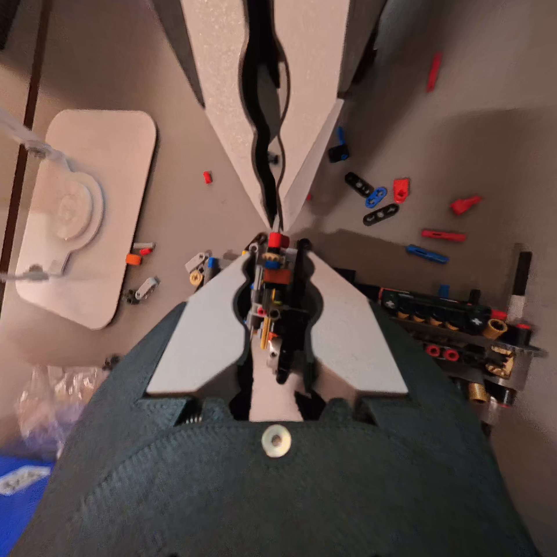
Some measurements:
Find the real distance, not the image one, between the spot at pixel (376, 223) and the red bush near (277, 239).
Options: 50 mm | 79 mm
79 mm
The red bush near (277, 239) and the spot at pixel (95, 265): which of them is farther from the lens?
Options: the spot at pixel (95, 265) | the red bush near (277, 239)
the spot at pixel (95, 265)
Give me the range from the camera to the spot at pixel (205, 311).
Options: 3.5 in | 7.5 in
3.5 in
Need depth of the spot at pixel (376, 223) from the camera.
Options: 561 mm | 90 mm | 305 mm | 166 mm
166 mm
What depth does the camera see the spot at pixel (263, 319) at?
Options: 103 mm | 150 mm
150 mm
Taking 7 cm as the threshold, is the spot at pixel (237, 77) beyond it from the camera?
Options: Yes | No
Yes
